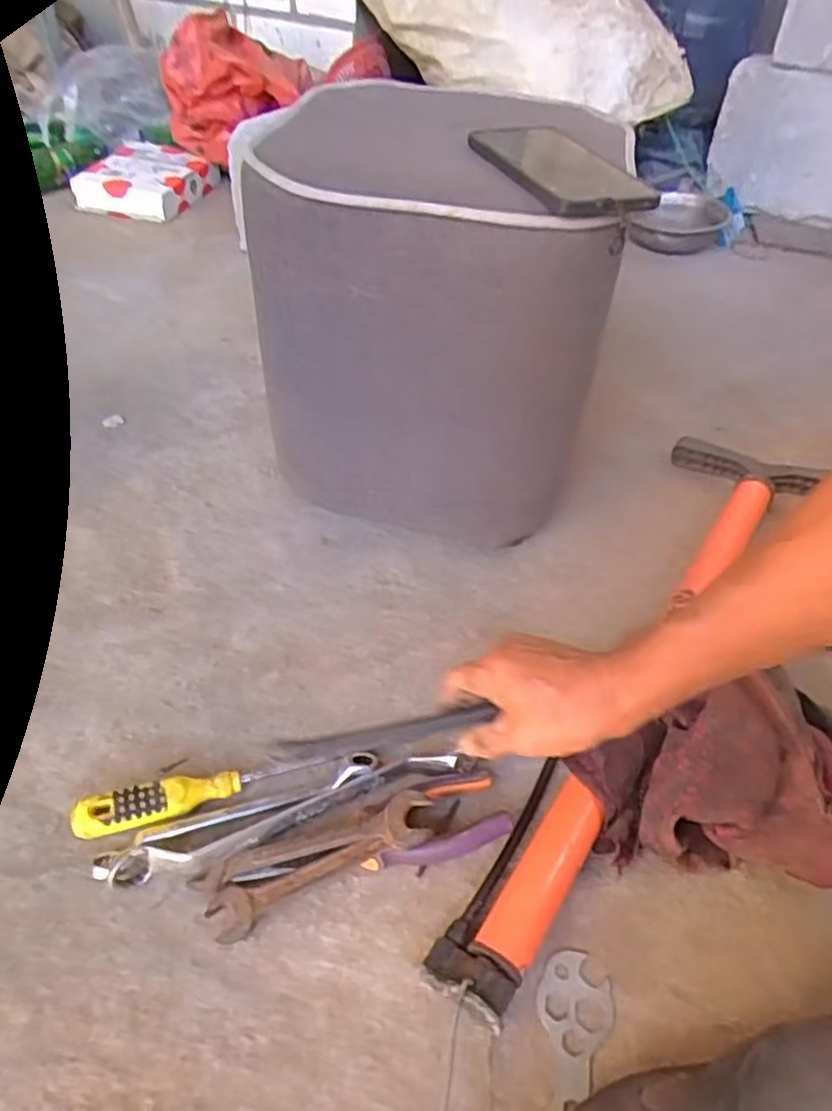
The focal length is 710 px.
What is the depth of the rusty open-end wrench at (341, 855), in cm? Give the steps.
Edge pixels: (206, 918), (421, 793)
Actual size across the line of sight: about 15.9 cm
Size in pixels = sqrt((421 - 206)^2 + (918 - 793)^2) = 249 px
Depth = focal length * actual size / size in pixels = 710 * 15.9 / 249 = 45.3 cm
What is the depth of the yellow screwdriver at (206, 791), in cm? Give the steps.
Edge pixels: (69, 827), (345, 757)
Actual size across the line of sight: about 19.4 cm
Size in pixels = sqrt((345 - 69)^2 + (827 - 757)^2) = 285 px
Depth = focal length * actual size / size in pixels = 710 * 19.4 / 285 = 48.3 cm
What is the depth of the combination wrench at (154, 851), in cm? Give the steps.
Edge pixels: (94, 879), (379, 761)
Actual size across the line of sight: about 20.8 cm
Size in pixels = sqrt((379 - 94)^2 + (879 - 761)^2) = 308 px
Depth = focal length * actual size / size in pixels = 710 * 20.8 / 308 = 47.9 cm
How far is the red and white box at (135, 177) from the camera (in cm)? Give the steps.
Edge pixels: (78, 172), (209, 192)
Actual size across the line of sight: about 21.0 cm
Size in pixels = sqrt((209 - 78)^2 + (192 - 172)^2) = 133 px
Depth = focal length * actual size / size in pixels = 710 * 21.0 / 133 = 112.1 cm
